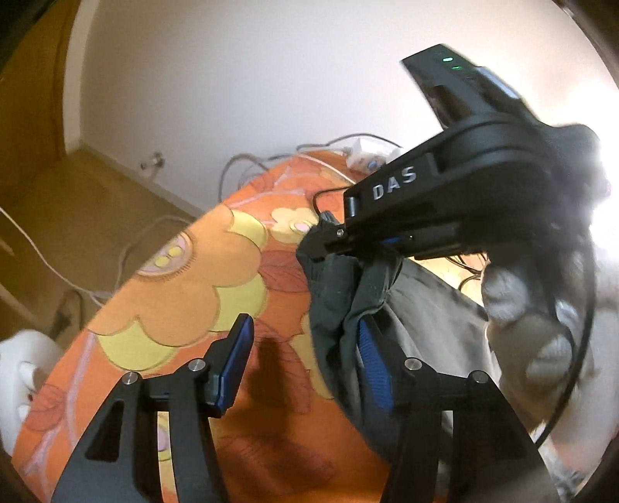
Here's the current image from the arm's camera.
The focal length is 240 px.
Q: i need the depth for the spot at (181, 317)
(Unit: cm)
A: 11.9
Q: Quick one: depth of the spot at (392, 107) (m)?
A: 0.322
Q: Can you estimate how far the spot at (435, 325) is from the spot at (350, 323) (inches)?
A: 4.0
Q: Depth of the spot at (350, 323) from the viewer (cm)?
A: 11.1
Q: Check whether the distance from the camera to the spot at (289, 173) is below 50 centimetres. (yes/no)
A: yes
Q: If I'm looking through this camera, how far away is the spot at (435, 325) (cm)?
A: 16.5
